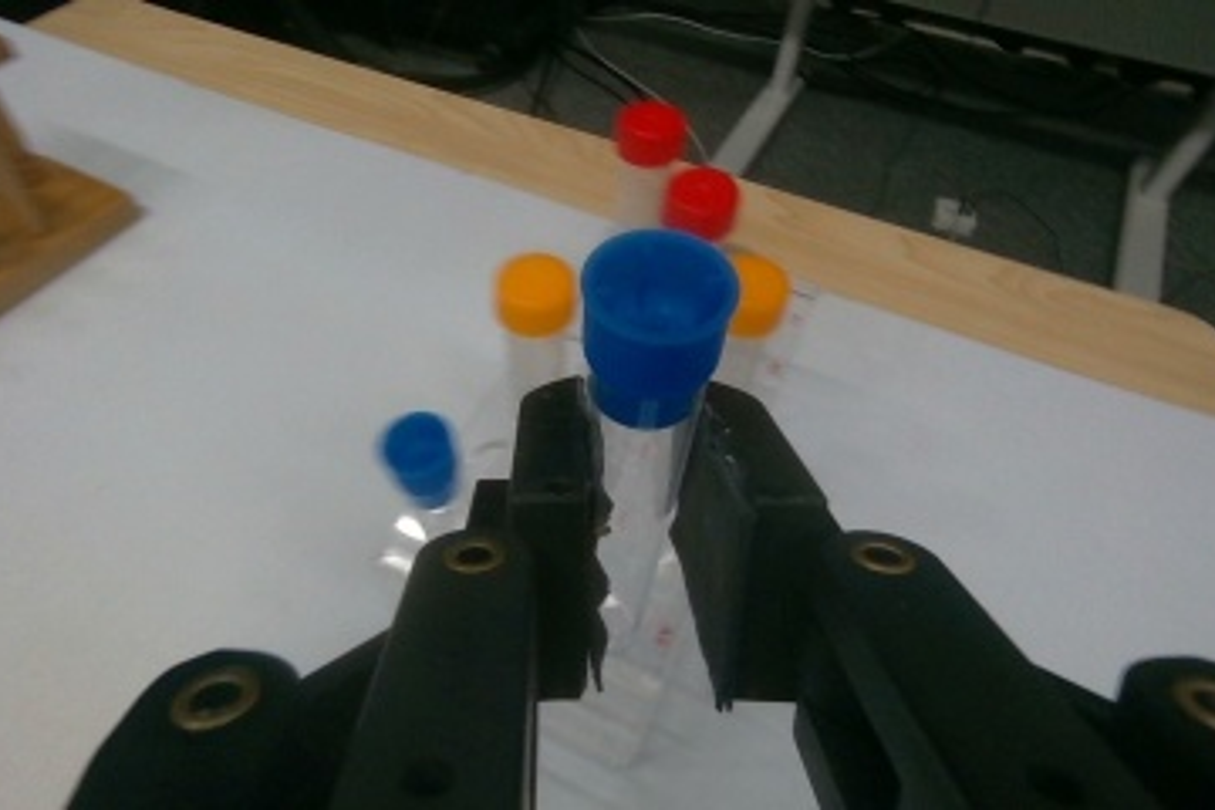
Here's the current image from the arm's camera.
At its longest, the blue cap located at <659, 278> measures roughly 21 millimetres.
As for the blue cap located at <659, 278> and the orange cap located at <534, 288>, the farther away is the orange cap.
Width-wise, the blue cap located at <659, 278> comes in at 14 millimetres.
